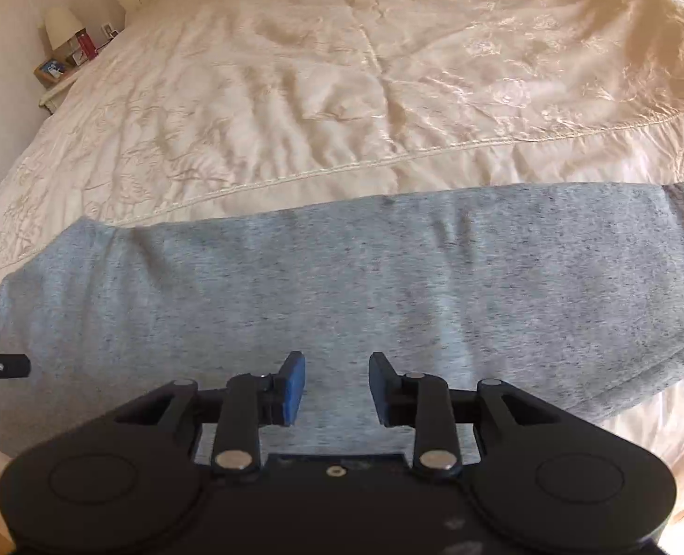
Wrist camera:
<question>Determine the additional camera distance of the spot at pixel 351,126 over the spot at pixel 115,337. (Unit: cm) Answer in JSON.</question>
<answer>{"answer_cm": 7.2}</answer>
<question>Determine the additional camera distance of the spot at pixel 530,59 over the spot at pixel 320,424. (Unit: cm) Answer in JSON.</question>
<answer>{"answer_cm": 16.2}</answer>
<question>Determine the additional camera distance of the spot at pixel 160,59 over the spot at pixel 433,163. (Unit: cm) Answer in JSON.</question>
<answer>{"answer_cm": 29.0}</answer>
<question>Distance of the spot at pixel 273,430 from the lens? (Unit: cm) Answer in JSON.</question>
<answer>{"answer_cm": 17.9}</answer>
<question>Q: distance between the spot at pixel 115,337 and the spot at pixel 530,59? (Unit: cm) Answer in JSON.</question>
<answer>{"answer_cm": 55.0}</answer>
